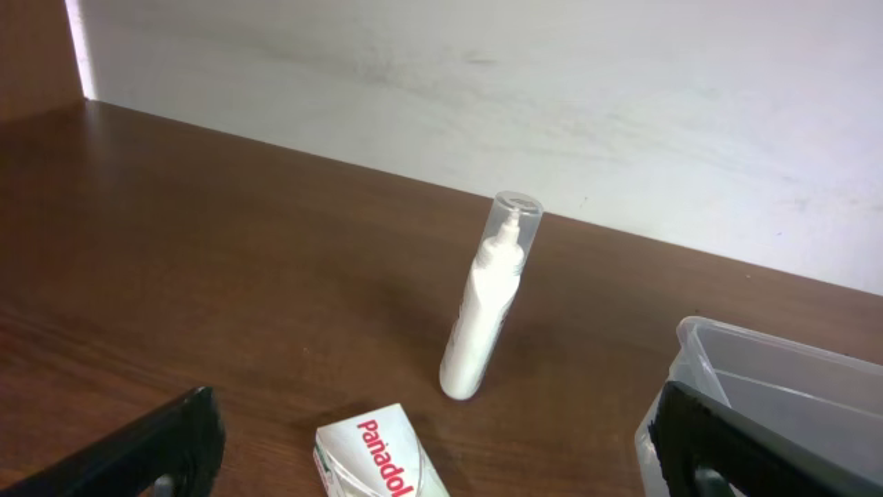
Question: How far above or below the gripper's pointing line does the Panadol box near x=380, y=456 sit in the in-hand camera? Report lengths in centimetres. Number only. Positive means down.
Answer: +12.5

Question: sideways move needed to align with the Panadol box near x=380, y=456? Report lengths in centimetres. Number only. Positive means left.
Answer: +3.2

Question: how far to the white spray bottle near x=486, y=297 from the fingertips
Report lengths in centimetres. Number only.
Answer: 17.2

Question: Estimate how much forward motion is left before the fingertips draw even with the Panadol box near x=380, y=456. Report lengths in centimetres. Number only.
Answer: 8.9

